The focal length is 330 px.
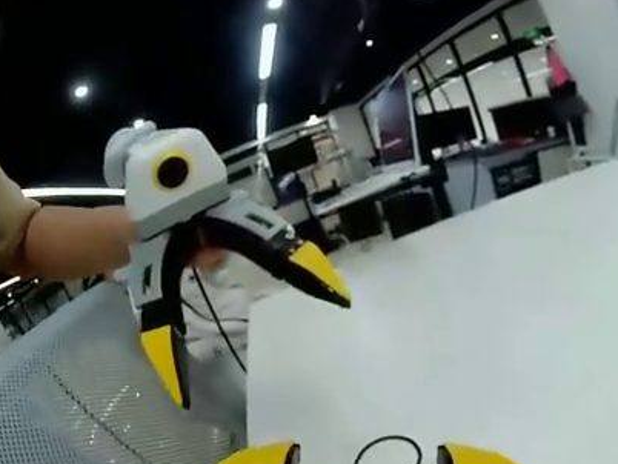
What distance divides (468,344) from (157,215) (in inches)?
10.32

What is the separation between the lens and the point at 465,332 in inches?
10.03

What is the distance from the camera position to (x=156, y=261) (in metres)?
0.20

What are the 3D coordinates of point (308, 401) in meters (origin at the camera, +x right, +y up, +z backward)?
(-0.005, -0.143, -0.251)

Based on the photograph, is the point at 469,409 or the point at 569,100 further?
the point at 569,100

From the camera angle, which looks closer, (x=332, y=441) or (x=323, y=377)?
(x=332, y=441)

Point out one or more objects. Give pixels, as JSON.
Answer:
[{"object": "loose black rubber ring", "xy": [389, 461]}]

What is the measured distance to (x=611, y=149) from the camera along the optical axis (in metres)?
1.31

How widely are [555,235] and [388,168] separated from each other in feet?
1.86

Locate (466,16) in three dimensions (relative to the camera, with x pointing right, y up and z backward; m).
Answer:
(1.513, 2.436, -2.667)

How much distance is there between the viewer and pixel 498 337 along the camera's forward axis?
22.8cm

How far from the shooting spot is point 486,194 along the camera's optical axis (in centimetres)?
173.3

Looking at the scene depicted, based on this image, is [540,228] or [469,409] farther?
[540,228]

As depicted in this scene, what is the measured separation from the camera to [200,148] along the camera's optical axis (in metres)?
0.21

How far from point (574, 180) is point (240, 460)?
2.786 ft

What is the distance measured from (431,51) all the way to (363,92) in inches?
50.22

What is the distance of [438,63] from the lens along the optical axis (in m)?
3.51

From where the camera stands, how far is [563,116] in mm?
1678
